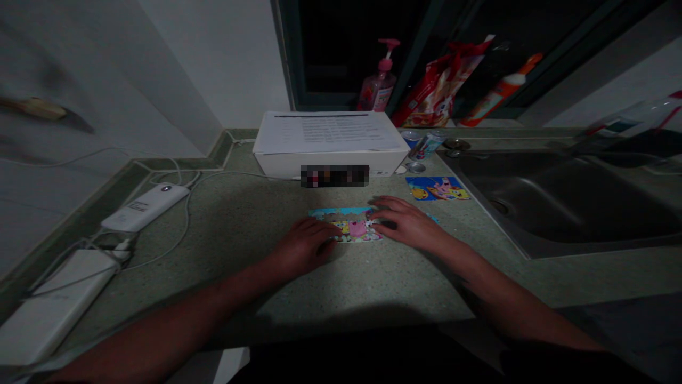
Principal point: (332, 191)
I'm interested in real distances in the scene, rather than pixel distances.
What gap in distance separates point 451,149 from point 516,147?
0.296m

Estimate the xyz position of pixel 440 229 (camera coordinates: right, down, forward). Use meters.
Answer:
(0.192, 0.090, 0.292)

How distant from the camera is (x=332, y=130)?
407 millimetres

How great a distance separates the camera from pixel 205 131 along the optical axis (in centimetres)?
42.1

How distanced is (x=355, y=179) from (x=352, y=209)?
10.0cm

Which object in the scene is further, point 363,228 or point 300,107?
point 300,107

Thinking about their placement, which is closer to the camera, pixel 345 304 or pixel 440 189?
pixel 345 304

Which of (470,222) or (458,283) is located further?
(470,222)

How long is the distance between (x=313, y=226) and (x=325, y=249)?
0.188ft

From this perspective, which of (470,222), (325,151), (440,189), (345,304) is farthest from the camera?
(440,189)

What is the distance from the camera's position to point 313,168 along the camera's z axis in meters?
0.421

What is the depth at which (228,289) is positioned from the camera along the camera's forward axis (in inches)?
9.16

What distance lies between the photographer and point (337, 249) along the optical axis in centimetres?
33.3

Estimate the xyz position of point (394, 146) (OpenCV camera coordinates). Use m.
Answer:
(0.142, -0.135, 0.376)

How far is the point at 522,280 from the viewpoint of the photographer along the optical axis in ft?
1.030

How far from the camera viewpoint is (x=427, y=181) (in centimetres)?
47.4

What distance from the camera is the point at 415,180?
0.472 metres

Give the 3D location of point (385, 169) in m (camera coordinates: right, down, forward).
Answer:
(0.144, -0.079, 0.446)

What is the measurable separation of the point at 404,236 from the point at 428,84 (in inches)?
21.35

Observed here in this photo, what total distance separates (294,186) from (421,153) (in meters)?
0.398

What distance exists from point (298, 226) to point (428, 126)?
580 millimetres

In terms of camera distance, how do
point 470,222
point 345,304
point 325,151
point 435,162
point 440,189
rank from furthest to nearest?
point 435,162 > point 440,189 > point 470,222 > point 325,151 > point 345,304

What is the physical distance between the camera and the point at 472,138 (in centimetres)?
60.9
